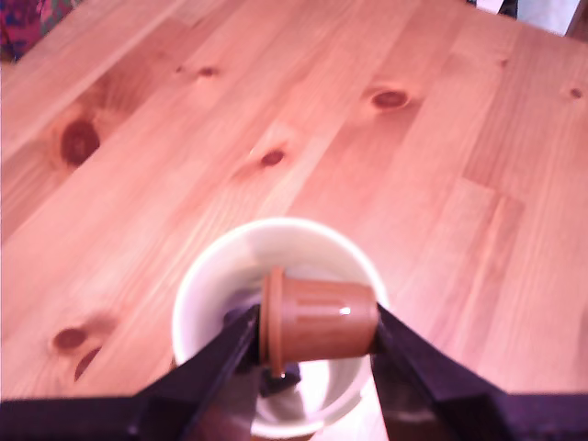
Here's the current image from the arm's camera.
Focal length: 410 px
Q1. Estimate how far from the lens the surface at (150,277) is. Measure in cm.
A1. 24.7 cm

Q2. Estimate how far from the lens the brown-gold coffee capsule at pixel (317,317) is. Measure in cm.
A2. 10.9 cm

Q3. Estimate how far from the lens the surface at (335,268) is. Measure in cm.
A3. 18.7 cm

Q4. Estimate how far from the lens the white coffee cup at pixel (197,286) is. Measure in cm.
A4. 16.8 cm

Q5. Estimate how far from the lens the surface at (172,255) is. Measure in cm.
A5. 25.4 cm

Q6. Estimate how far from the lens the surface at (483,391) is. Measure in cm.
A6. 7.4 cm

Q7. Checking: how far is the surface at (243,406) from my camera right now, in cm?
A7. 9.8 cm

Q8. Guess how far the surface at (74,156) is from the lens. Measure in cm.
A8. 28.8 cm

